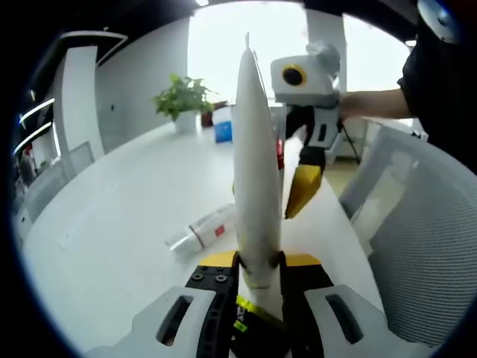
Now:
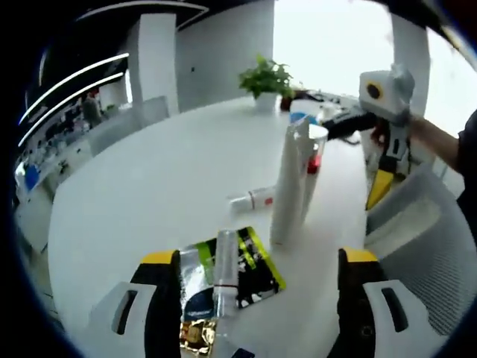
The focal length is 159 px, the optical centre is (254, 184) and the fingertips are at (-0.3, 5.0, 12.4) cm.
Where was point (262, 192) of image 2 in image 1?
[207, 222]
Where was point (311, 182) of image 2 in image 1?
[281, 178]
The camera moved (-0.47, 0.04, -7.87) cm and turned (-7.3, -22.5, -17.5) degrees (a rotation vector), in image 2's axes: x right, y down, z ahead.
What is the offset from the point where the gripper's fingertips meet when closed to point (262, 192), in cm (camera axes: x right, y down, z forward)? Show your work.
In image 1: (207, 222)
Lens distortion: small
With the camera's turn undone = (207, 222) rotated by (7.3, 22.5, 17.5) degrees = (265, 194)
Disparity in x = 265 - 262 = 3 px, too small to triangulate
Estimated depth ≈ 28.4 cm
Right of the camera ≈ 1.5 cm
Down from the camera ≈ 1.6 cm
From the fingertips = (right, down, depth) - fingertips = (1.5, 1.6, 28.4) - (-0.3, 5.0, 12.4) = (1.8, -3.4, 16.0) cm
Between the fingers? no
